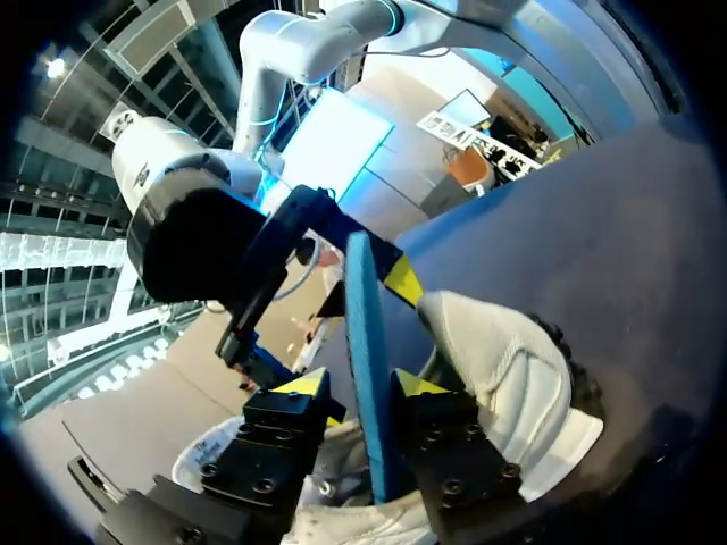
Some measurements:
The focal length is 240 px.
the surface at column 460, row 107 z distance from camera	1.78 meters.
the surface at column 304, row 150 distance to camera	1.72 meters.
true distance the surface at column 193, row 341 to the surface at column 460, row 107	3.68 meters.
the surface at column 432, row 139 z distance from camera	2.02 meters.
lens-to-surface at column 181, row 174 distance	0.08 meters.
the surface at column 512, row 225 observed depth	0.27 meters.
